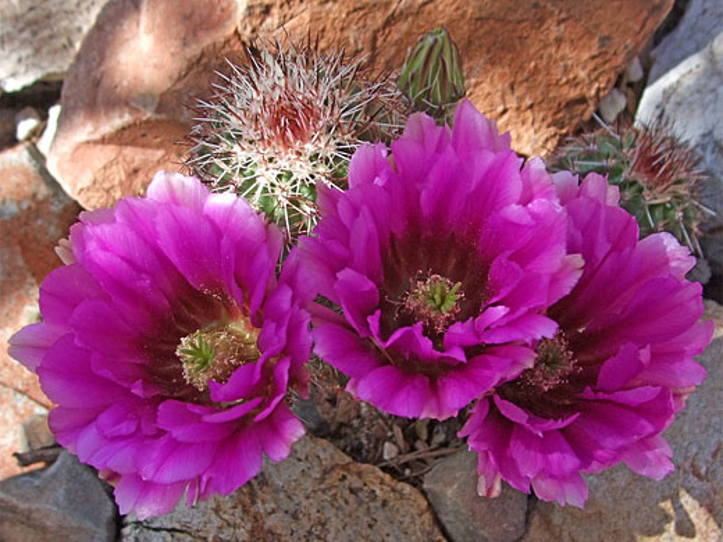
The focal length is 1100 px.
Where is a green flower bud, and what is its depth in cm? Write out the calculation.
Pixel: (433, 75)
Opposite edges: (433, 31), (434, 117)
Apparent size = √((434 − 433)² + (117 − 31)²) = 86 px
Real size ≈ 2.5 cm
Distance from the camera = focal length × real size / apparent size = 1100 × 2.5 / 86 = 32.0 cm
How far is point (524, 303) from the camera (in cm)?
24.6
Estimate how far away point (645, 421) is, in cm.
24.8
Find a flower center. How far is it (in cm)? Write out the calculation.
Pixel: (217, 352)
Opposite edges: (184, 368), (257, 334)
Apparent size = √((257 − 184)² + (368 − 334)²) = 81 px
Real size ≈ 2.1 cm
Distance from the camera = focal length × real size / apparent size = 1100 × 2.1 / 81 = 28.5 cm
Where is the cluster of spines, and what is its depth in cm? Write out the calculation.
Pixel: (289, 128)
Opposite edges: (198, 175), (384, 78)
Apparent size = √((384 − 198)² + (175 − 78)²) = 210 px
Real size ≈ 5.8 cm
Distance from the camera = focal length × real size / apparent size = 1100 × 5.8 / 210 = 30.4 cm
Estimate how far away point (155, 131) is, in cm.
41.7
